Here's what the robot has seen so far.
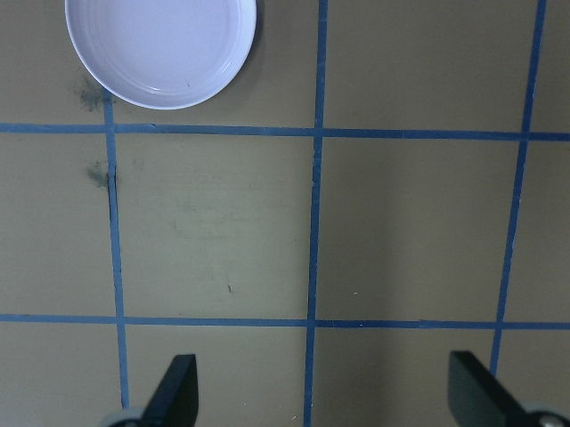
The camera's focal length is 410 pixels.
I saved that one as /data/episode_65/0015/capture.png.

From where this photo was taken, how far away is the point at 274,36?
18.0 in

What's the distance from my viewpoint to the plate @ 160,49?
18.0 in

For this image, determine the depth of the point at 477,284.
20.4 in

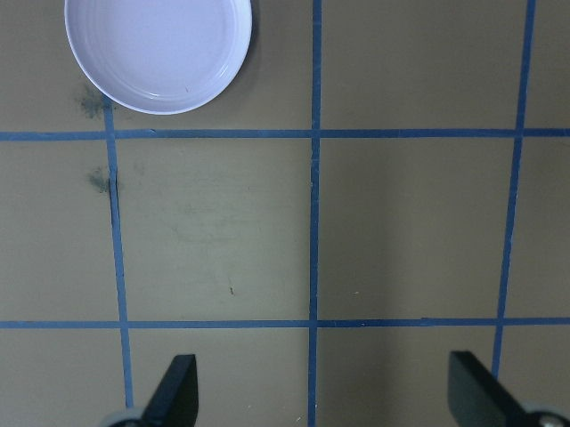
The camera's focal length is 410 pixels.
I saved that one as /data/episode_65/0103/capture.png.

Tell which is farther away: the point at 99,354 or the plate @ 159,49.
the point at 99,354

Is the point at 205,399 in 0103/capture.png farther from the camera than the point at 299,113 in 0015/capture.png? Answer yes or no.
yes

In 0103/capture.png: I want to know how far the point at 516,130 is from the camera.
19.2 in

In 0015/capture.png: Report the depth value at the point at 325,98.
18.6 in

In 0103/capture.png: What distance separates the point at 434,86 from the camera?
18.8 in

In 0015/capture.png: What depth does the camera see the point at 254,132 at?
18.8 in

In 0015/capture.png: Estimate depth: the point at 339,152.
19.1 in

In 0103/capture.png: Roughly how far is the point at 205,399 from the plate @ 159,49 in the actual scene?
17.4 in

